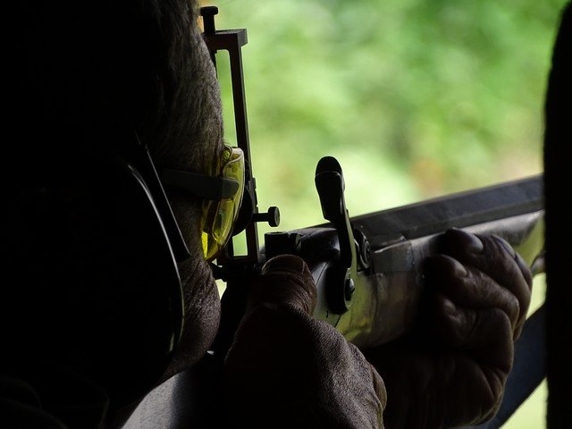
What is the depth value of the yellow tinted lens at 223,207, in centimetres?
The yellow tinted lens at 223,207 sits about 54.4 cm away.
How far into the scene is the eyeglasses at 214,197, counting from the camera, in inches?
Estimated at 20.8 in.
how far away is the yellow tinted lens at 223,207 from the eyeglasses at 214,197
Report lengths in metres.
Around 0.016 m.
